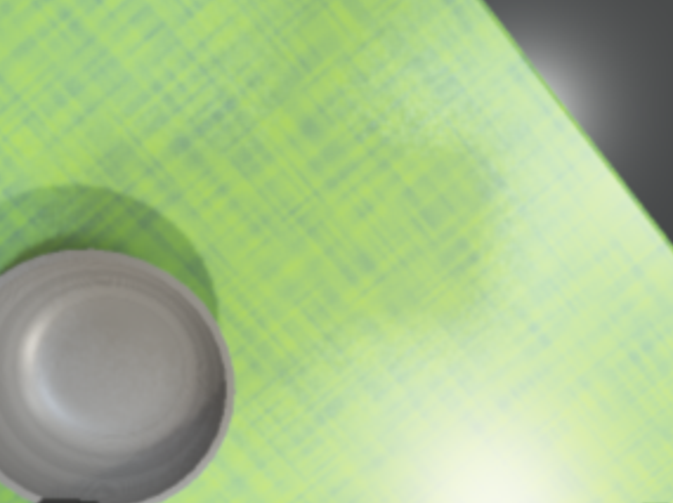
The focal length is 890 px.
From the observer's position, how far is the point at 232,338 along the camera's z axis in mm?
333

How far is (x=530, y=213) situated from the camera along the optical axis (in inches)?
12.63

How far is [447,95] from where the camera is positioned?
0.314 m

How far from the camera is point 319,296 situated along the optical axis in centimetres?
32.9

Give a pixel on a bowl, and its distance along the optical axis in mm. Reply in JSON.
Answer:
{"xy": [90, 381], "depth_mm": 333}

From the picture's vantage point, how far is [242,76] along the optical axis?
0.316m

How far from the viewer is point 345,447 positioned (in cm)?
33.9

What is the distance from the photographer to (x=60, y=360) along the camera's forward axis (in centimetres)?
33.2

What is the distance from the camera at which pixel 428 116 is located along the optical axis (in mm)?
316
